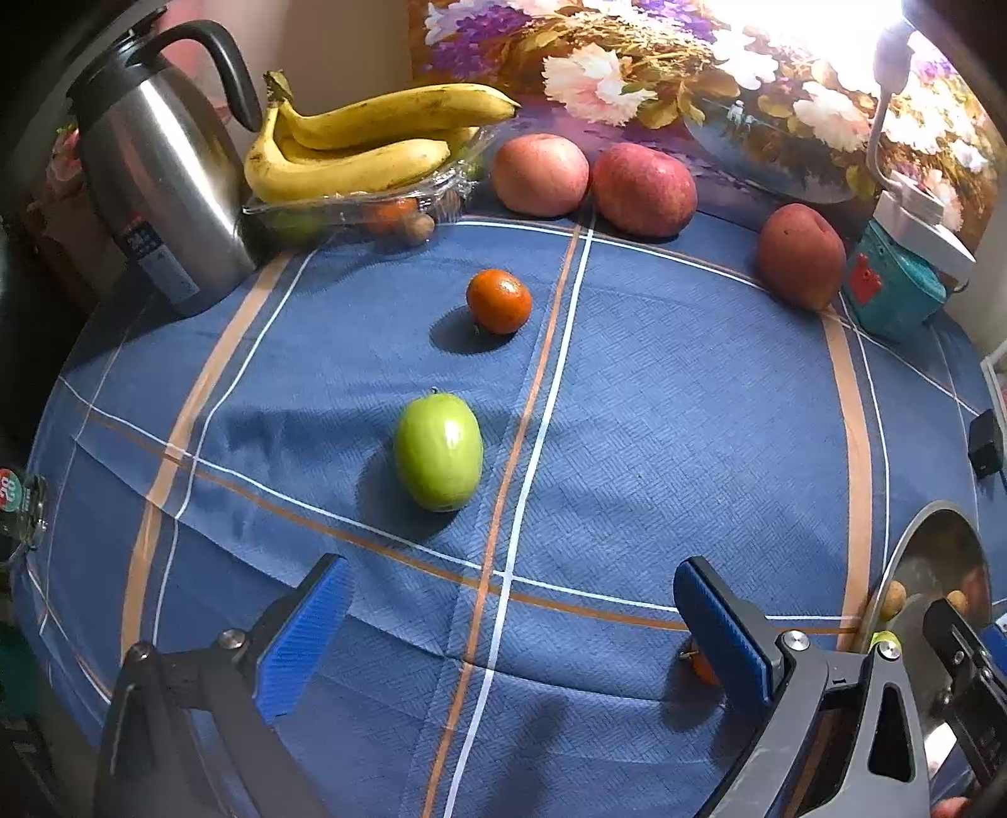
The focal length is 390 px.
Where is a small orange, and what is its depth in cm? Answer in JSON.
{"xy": [500, 301], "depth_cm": 18.7}
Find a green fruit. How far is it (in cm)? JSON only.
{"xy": [438, 452], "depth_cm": 15.0}
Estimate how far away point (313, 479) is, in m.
0.180
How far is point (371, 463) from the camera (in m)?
0.183
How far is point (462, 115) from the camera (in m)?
0.184
